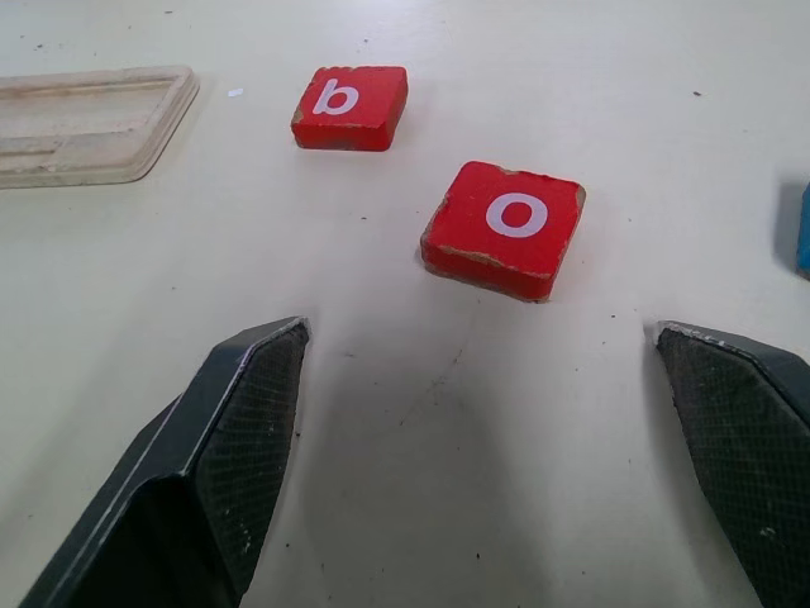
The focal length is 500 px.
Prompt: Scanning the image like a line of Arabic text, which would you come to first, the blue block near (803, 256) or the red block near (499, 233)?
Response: the blue block

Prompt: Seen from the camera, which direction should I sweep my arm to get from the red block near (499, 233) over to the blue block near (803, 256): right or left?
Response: right

